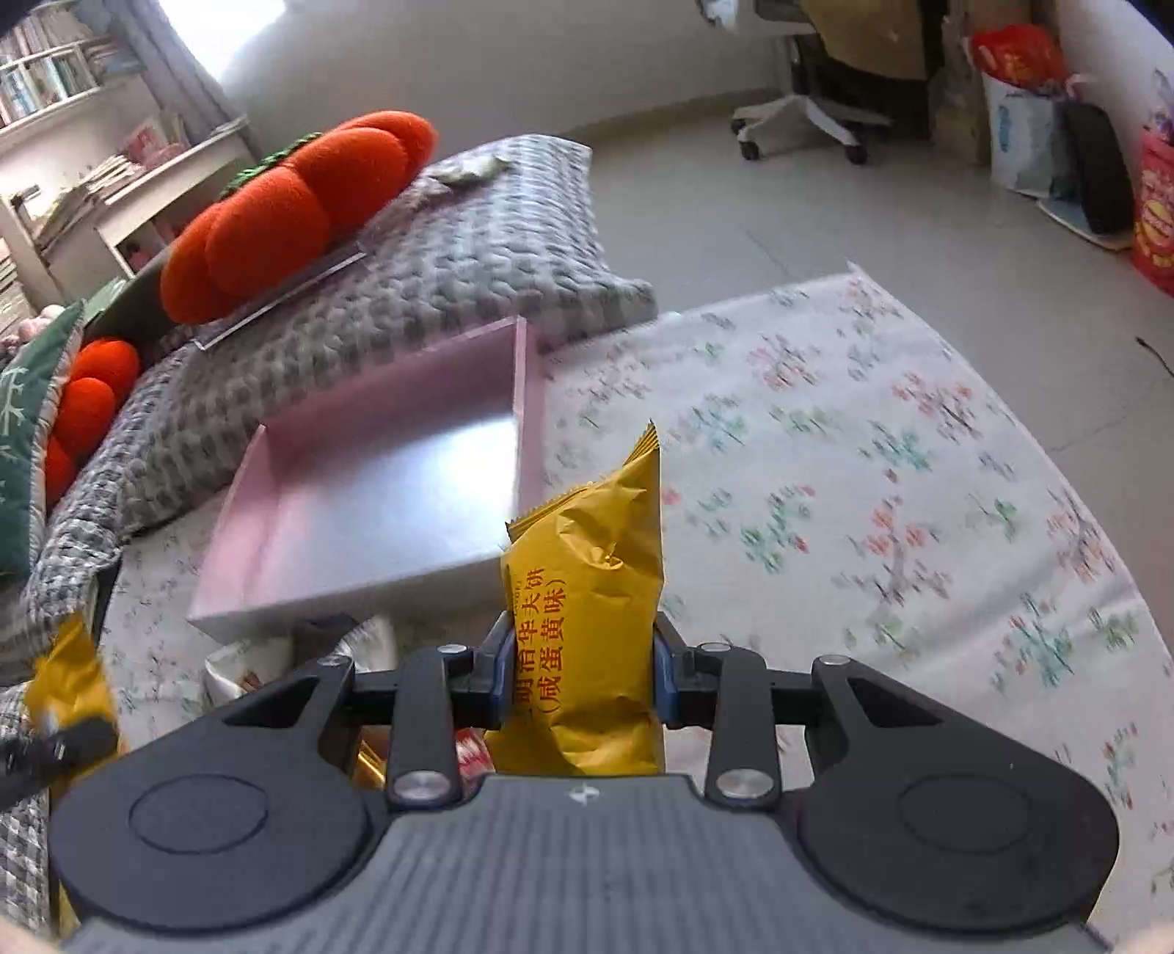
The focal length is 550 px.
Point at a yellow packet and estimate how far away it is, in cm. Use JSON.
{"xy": [580, 568], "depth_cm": 12.2}
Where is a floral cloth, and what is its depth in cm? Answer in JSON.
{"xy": [853, 498], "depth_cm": 25.5}
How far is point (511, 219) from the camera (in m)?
0.455
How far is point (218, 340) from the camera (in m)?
0.503
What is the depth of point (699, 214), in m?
1.204
